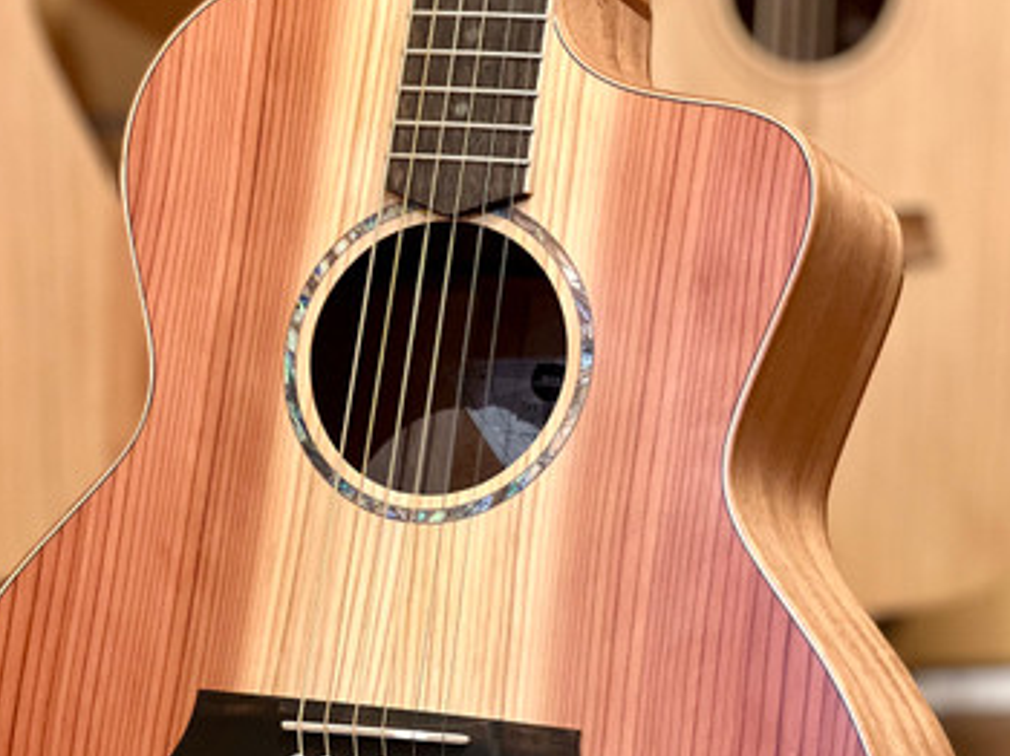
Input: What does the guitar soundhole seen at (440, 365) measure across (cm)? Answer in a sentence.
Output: Side to side, the width of the guitar soundhole seen at (440, 365) is about 11.1 cm.
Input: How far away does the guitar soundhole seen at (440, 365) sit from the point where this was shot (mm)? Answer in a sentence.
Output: In this image, the depth of the guitar soundhole seen at (440, 365) is roughly 1212 mm.
